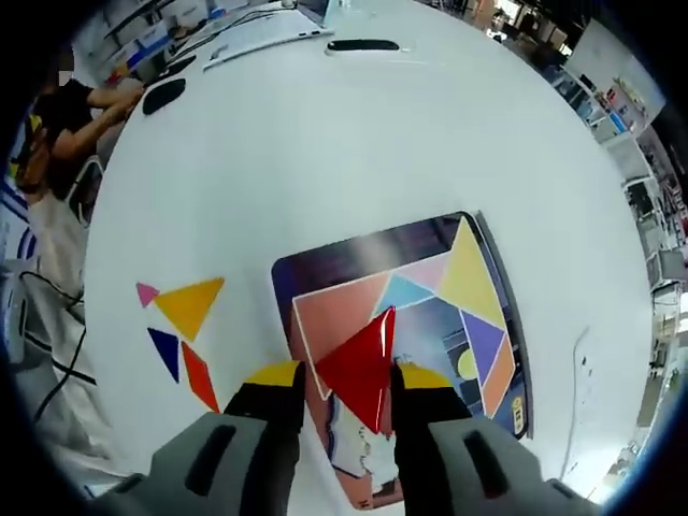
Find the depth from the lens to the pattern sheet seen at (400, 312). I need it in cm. That's 13.0 centimeters.
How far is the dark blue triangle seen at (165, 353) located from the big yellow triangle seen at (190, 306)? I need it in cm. Estimated: 5.3 centimeters.
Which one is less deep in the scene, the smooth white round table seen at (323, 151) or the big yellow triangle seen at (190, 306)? Pretty sure it's the big yellow triangle.
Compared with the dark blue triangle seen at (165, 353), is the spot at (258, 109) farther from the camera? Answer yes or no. Yes
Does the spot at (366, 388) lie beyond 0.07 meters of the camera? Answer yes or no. Yes
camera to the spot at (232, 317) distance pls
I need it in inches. I'd estimate 5.7 inches.
